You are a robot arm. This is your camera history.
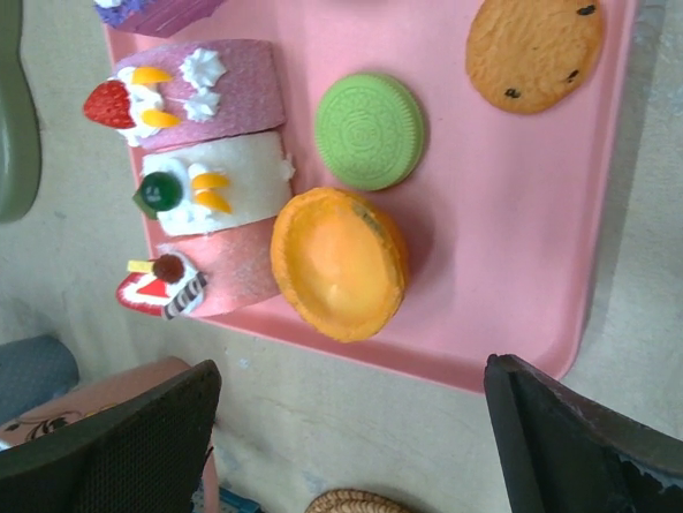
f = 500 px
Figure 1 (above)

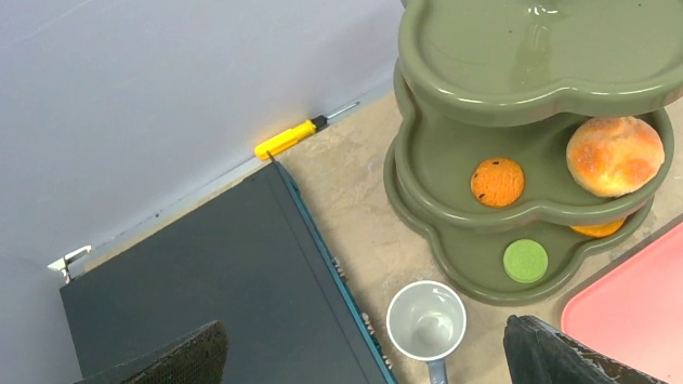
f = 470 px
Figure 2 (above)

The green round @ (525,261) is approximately 1.8 inches in width.
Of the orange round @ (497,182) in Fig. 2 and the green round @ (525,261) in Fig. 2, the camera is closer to the orange round.
